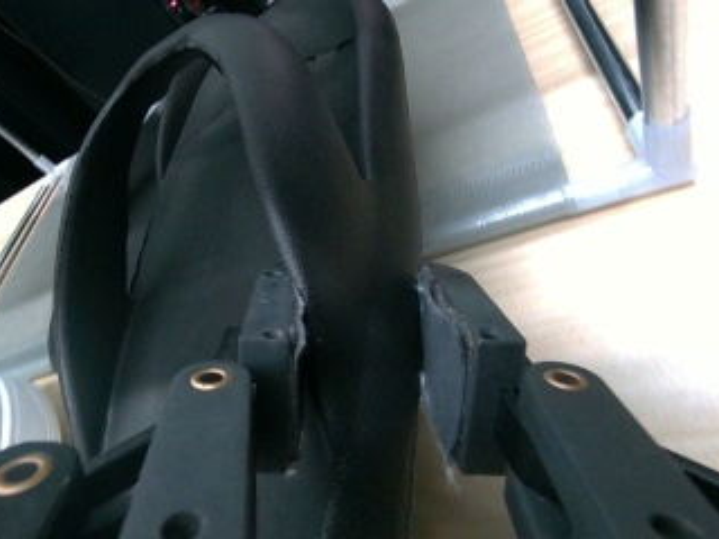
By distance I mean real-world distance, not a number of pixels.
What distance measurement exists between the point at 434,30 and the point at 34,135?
1569 millimetres

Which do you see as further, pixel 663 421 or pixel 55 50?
pixel 55 50

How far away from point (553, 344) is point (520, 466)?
8.4 centimetres

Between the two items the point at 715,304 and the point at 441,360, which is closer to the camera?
the point at 441,360

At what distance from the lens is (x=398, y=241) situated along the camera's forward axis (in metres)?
0.10

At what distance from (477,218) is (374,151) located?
0.07m

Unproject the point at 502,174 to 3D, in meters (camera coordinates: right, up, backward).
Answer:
(0.052, 0.035, -0.185)

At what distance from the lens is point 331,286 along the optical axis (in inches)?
3.53

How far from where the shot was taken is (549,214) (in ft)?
0.55

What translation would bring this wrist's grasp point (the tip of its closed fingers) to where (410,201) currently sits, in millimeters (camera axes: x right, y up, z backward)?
(13, 23, -6)

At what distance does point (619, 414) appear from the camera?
65mm

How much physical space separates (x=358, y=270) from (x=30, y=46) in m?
1.71

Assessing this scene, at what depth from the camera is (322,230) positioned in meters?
0.09

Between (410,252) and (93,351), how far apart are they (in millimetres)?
135

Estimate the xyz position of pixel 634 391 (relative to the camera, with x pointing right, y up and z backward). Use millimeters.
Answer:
(70, -31, -131)

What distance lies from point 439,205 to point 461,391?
12.2cm

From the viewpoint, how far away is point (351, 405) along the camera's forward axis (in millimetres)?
85

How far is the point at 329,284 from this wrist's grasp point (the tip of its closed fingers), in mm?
24

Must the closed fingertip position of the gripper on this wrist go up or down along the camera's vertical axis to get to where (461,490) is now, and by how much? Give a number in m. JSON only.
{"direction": "down", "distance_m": 0.054}

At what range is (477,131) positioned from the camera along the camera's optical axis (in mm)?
206

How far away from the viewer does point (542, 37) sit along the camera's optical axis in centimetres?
22.5

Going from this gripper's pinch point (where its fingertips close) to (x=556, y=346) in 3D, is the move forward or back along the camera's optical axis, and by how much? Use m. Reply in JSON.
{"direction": "forward", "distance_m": 0.034}

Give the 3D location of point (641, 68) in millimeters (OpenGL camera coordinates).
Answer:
(72, 52, -131)

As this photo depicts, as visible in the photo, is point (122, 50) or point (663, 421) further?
point (122, 50)

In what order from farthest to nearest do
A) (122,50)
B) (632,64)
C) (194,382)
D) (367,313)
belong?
(122,50) > (632,64) > (367,313) > (194,382)

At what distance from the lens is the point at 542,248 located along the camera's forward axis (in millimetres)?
167

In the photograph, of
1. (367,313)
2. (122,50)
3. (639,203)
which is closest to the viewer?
(367,313)
